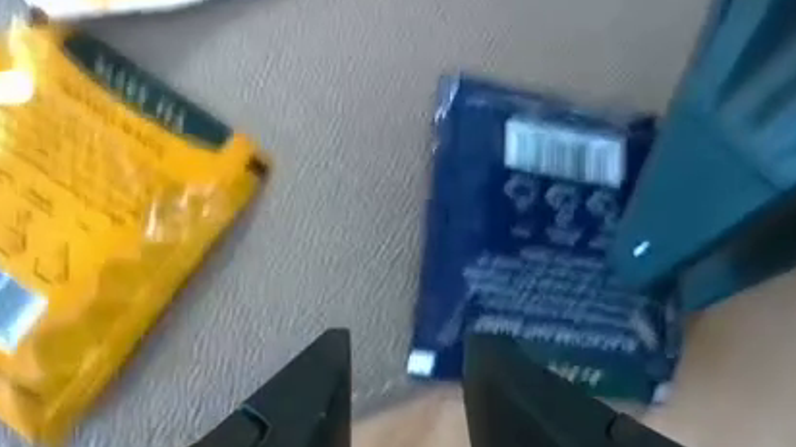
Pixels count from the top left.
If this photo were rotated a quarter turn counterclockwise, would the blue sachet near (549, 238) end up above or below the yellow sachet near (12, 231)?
above
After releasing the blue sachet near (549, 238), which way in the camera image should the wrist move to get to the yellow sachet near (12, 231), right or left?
left
